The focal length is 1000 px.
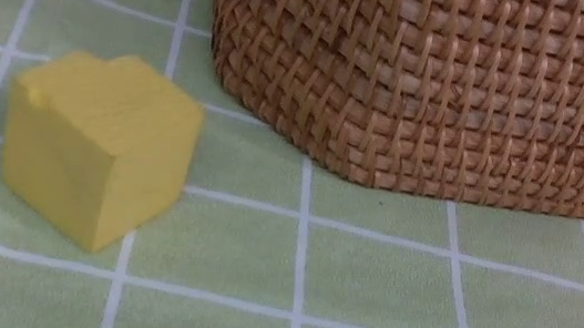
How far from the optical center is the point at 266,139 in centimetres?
31.2

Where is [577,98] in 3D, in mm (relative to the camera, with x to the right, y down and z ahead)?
(82, -19, 291)

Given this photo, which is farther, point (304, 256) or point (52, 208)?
point (304, 256)

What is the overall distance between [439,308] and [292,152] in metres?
0.07

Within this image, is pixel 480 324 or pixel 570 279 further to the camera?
pixel 570 279

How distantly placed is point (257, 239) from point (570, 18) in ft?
0.34

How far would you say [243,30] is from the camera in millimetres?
311

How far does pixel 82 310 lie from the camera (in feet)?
0.80

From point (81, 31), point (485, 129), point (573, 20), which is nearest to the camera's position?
point (573, 20)

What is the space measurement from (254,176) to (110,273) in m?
0.06

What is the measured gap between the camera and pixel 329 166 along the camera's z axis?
0.31 meters

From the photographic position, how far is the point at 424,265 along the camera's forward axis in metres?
0.29

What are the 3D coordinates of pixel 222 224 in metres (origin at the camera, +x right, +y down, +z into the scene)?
(-0.020, 0.017, 0.280)

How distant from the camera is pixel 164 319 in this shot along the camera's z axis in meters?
0.25

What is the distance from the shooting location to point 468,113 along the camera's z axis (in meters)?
0.29

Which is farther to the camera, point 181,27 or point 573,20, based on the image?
point 181,27

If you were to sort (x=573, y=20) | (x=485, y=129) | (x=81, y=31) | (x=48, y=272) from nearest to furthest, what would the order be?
(x=48, y=272), (x=573, y=20), (x=485, y=129), (x=81, y=31)

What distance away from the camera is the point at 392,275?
0.933 ft

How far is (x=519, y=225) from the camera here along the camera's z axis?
31.8 cm

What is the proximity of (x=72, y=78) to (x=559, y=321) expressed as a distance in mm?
154

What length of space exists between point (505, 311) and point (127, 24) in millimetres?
154

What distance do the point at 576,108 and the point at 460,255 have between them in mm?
54

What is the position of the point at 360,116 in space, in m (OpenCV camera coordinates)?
(0.020, -0.014, 0.292)
